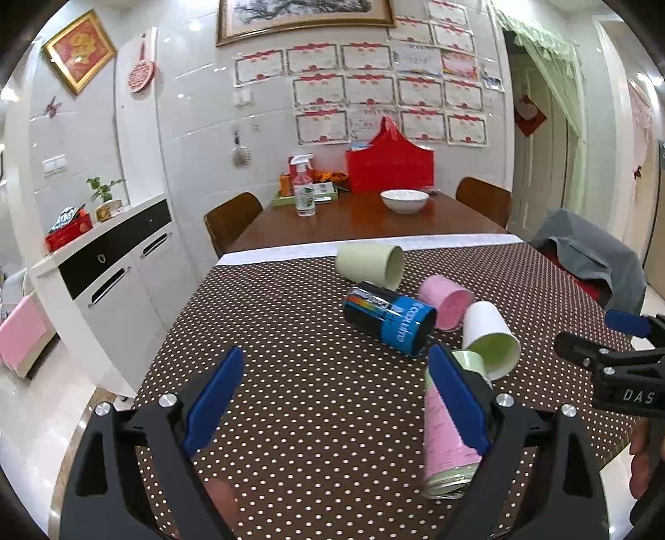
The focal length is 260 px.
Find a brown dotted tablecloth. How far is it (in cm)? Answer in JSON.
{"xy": [299, 374], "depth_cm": 29.7}
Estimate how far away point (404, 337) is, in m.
0.28
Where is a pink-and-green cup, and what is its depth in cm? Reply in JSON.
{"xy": [445, 449], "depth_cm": 14.6}
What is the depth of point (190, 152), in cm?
117.4
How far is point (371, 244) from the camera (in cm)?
43.4
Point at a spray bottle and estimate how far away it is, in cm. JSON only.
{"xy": [304, 191], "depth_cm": 83.8}
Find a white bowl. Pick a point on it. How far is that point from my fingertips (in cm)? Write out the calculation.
Where the fingertips would meet: at (334, 344), depth ≈ 13.1 cm
White bowl: at (404, 200), depth ≈ 78.0 cm
Ahead = object depth - fingertip depth = 78.0 - 13.1 = 64.9 cm
Right of the fingertips ≈ 22.7 cm
Down from the fingertips ≈ -28.5 cm
Total distance = sqrt(ahead^2 + right^2 + down^2) = sqrt(64.9^2 + 22.7^2 + (-28.5)^2) = 74.4 cm
